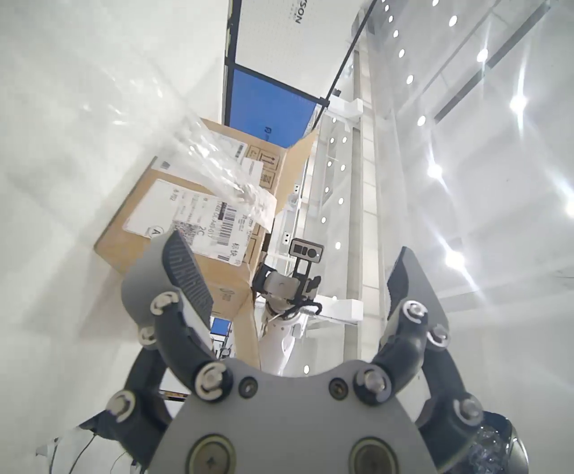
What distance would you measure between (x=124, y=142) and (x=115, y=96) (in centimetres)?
4.4

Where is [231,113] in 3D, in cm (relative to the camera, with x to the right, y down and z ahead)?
(-75.5, -150.1, 256.7)

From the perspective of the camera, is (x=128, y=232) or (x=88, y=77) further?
(x=128, y=232)

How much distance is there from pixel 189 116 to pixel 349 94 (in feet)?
26.070

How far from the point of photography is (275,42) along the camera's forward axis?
1877mm

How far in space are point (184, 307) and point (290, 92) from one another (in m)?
2.685

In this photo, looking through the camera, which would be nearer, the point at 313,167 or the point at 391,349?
the point at 391,349

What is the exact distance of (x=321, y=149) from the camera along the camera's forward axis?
7.750m

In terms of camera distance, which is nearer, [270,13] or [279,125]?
[270,13]

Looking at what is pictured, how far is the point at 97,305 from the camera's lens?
0.782 ft

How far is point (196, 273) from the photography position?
107 millimetres

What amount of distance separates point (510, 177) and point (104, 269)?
5.392 meters

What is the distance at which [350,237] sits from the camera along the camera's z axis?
625.0 cm

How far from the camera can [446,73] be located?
4.702 metres

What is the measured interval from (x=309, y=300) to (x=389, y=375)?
286 millimetres

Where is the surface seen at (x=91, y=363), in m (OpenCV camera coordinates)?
(-0.257, 0.161, 0.253)

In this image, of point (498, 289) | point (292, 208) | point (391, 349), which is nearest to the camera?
point (391, 349)

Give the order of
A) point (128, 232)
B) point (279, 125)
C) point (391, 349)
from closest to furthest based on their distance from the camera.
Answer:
point (391, 349) → point (128, 232) → point (279, 125)

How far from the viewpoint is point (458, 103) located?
14.824 ft

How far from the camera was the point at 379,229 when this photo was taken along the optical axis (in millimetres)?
5941

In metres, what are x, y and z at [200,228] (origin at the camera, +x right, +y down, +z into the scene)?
(-0.105, -0.010, 0.242)

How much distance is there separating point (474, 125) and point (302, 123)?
4107 millimetres

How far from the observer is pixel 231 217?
0.857 ft
